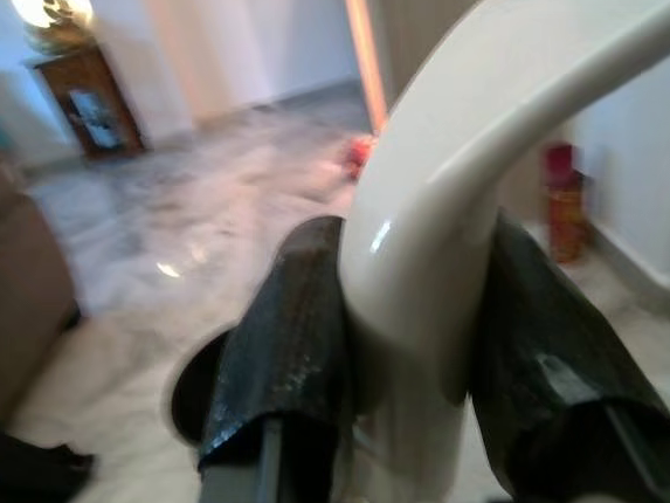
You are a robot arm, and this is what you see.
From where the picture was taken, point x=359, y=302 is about 2.6 inches away.
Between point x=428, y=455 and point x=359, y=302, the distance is 1.4 inches.
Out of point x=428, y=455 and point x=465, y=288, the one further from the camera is point x=428, y=455.
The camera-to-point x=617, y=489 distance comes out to 3.1 inches.
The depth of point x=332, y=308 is 2.7 inches.
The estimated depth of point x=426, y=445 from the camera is 3.1 inches.
